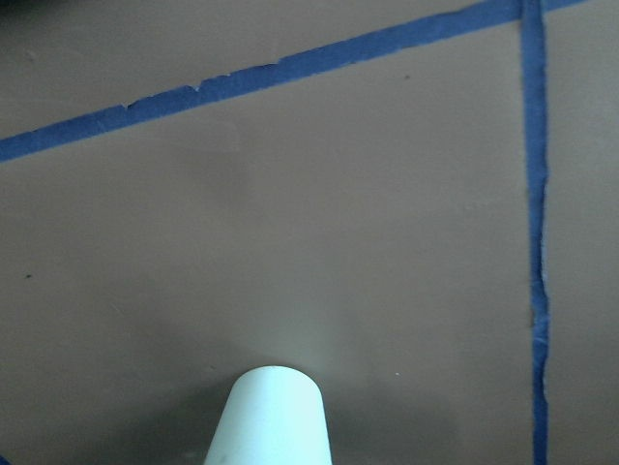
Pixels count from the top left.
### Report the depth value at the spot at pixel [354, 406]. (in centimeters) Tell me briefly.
29.5 cm from the camera.

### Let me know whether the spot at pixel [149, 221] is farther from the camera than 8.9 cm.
yep

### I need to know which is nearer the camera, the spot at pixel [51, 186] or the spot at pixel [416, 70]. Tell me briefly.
The spot at pixel [416, 70], I think.

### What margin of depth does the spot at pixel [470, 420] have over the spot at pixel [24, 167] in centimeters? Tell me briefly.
About 9.3 cm.

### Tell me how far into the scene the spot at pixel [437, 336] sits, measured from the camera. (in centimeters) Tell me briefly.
25.8 cm or so.

